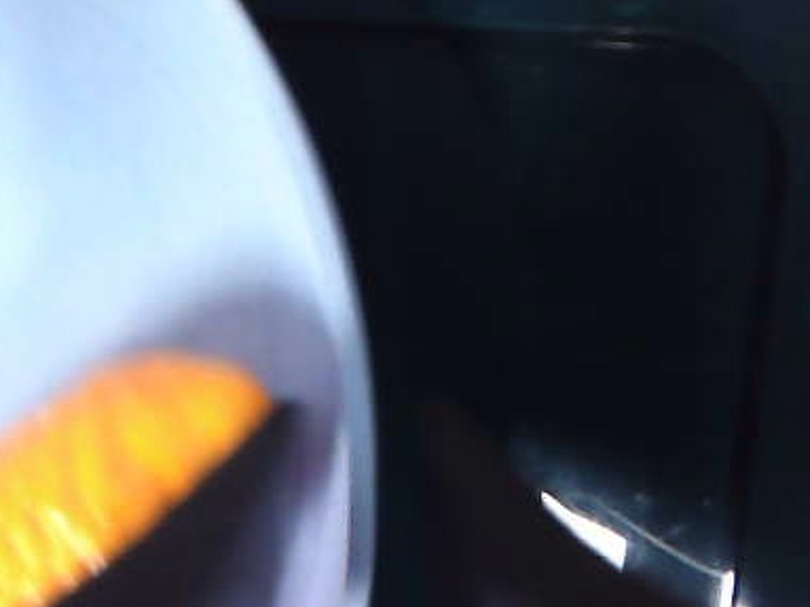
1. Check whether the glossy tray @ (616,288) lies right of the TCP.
yes
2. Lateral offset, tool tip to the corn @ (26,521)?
0.040 meters left, more or less.
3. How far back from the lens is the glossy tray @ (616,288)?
Close to 0.122 meters.
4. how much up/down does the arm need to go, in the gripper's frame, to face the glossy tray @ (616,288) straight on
Just 0.017 meters up.
